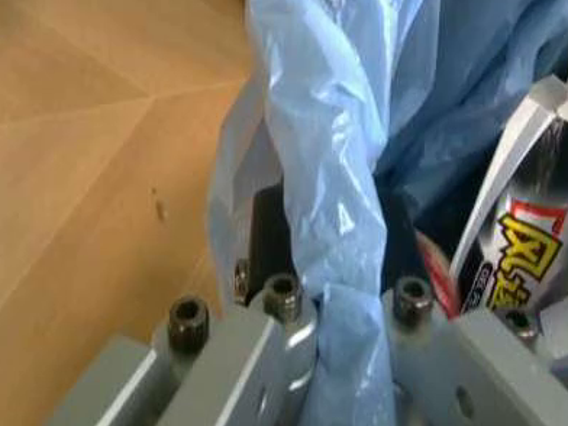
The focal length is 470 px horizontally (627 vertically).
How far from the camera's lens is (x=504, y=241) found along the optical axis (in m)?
0.193

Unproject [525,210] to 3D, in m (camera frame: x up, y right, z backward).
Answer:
(0.001, 0.096, -0.187)

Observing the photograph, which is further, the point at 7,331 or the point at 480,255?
the point at 7,331

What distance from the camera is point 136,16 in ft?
2.028

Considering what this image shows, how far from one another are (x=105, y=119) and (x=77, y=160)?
0.050 m

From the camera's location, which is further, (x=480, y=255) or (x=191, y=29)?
(x=191, y=29)

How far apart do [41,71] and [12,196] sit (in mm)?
135

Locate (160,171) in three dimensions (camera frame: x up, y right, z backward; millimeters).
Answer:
(35, -139, -527)

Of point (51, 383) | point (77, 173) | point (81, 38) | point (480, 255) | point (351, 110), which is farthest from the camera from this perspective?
point (81, 38)

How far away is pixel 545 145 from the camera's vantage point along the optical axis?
18.1 centimetres

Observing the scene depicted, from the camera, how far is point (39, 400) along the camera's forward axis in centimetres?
42.1

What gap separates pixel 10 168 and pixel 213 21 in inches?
11.27

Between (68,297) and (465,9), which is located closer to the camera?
(465,9)

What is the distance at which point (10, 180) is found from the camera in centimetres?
50.0

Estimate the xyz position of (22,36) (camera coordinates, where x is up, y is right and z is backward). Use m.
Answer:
(0.166, -0.329, -0.580)

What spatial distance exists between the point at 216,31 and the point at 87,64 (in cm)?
16.8

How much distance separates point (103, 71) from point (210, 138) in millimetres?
153

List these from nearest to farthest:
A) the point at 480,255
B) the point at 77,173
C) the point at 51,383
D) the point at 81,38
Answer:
the point at 480,255 < the point at 51,383 < the point at 77,173 < the point at 81,38

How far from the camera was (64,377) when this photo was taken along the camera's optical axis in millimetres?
430

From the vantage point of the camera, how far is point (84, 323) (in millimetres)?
451

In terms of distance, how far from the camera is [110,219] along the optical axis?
19.57 inches

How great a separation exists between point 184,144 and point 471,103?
1.330 ft

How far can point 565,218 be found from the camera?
17.9 centimetres
